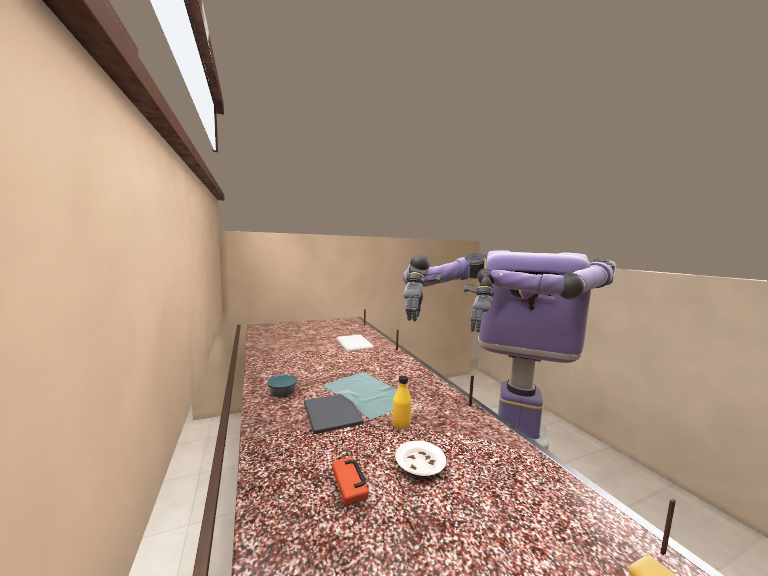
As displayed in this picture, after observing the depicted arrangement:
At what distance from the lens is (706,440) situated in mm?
1912

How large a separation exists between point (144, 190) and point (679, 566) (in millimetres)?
1478

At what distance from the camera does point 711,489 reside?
1.897 meters

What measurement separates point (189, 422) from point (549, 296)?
2.880m

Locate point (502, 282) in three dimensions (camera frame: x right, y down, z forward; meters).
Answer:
(0.452, -0.021, 1.173)

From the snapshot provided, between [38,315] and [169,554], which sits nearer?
[38,315]

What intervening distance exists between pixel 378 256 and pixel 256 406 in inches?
81.02

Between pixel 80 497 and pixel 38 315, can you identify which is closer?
pixel 38 315

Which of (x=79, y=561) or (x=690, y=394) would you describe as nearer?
(x=79, y=561)

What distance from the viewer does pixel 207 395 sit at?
8.630 feet

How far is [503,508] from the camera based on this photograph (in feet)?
2.528

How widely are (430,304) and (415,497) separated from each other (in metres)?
2.643

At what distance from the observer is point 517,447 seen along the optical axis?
1008 millimetres

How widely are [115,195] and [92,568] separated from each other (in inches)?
25.23

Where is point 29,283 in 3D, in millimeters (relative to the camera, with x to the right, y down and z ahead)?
(-423, -5, 367)

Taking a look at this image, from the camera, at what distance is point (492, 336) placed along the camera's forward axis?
135.4cm

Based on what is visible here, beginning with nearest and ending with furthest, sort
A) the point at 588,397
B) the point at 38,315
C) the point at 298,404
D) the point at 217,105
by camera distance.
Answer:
the point at 38,315
the point at 298,404
the point at 217,105
the point at 588,397

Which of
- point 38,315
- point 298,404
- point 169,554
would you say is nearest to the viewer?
point 38,315

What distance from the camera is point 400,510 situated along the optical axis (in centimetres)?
75.5

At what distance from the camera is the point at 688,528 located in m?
1.736

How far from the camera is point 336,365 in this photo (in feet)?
5.354

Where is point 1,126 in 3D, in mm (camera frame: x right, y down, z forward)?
(-414, -175, 333)

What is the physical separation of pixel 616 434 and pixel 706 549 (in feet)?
2.682
